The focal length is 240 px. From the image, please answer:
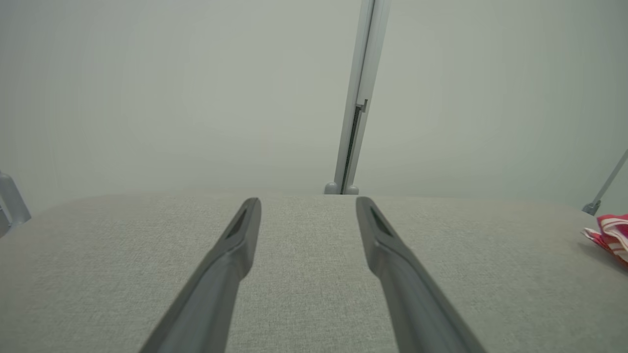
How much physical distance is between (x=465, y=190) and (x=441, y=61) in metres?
0.46

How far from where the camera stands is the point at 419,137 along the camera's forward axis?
73.5 cm

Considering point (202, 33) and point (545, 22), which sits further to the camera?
point (545, 22)

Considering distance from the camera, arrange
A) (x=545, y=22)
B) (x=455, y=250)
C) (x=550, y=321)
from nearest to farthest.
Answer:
(x=550, y=321), (x=455, y=250), (x=545, y=22)

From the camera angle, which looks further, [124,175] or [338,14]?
[124,175]

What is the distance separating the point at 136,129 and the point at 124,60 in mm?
174

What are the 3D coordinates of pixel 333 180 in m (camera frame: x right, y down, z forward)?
(0.061, -0.022, 0.793)

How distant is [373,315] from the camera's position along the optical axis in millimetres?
224

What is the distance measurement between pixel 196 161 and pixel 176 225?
437 millimetres

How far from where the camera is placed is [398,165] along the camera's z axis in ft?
2.53

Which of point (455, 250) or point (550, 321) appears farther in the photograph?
point (455, 250)

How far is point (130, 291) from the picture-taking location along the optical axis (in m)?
0.22

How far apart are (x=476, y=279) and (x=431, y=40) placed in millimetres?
605

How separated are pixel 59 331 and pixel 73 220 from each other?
20.5 centimetres

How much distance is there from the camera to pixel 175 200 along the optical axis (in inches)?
15.58

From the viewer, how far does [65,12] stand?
50.0 centimetres

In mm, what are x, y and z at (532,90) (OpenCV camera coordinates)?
(657, -294, 698)

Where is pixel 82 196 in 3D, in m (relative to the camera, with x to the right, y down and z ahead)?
(-0.716, 0.030, 0.709)

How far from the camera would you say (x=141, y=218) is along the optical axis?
0.33 metres

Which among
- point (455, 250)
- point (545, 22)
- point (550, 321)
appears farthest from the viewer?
point (545, 22)

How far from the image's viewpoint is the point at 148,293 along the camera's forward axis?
22.3 centimetres

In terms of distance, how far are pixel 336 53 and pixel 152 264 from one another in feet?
2.00

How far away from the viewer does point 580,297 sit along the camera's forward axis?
263 mm
